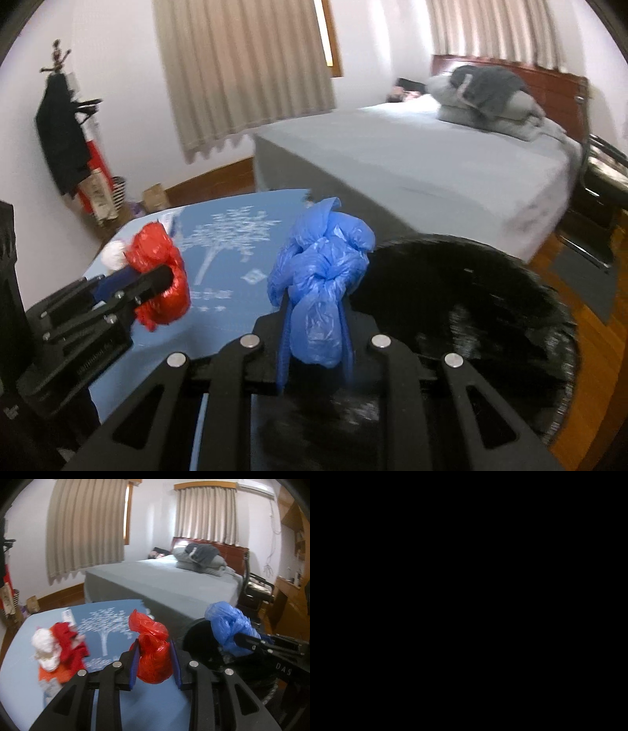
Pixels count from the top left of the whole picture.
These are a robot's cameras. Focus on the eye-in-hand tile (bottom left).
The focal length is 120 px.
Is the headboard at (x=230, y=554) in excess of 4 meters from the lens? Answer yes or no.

no

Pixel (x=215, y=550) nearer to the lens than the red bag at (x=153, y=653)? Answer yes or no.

no

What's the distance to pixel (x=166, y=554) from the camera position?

about 2.62 meters

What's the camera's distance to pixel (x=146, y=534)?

about 2.45 meters

